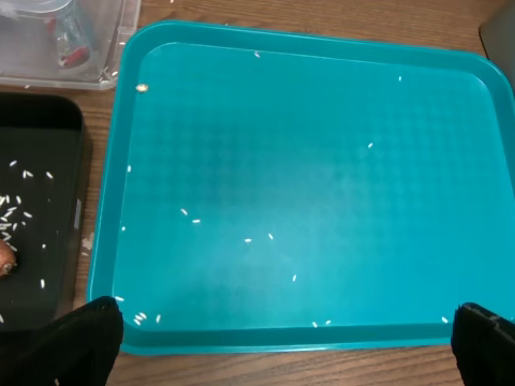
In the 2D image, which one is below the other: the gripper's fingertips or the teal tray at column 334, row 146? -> the gripper's fingertips
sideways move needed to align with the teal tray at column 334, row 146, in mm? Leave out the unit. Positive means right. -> 45
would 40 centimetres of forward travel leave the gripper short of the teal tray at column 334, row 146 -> no
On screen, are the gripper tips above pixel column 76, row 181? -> no
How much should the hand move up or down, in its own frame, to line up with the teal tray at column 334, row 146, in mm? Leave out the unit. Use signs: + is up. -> -37
